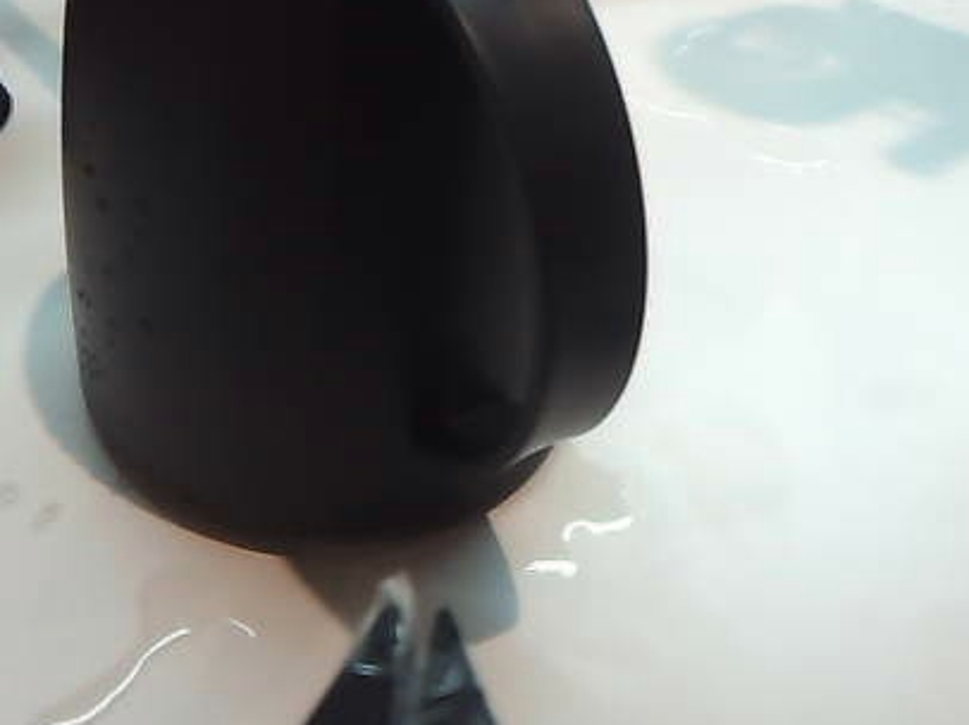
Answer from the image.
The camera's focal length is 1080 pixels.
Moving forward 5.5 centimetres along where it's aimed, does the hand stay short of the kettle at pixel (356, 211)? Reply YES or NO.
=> YES
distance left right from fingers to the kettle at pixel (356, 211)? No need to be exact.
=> left 1 inch
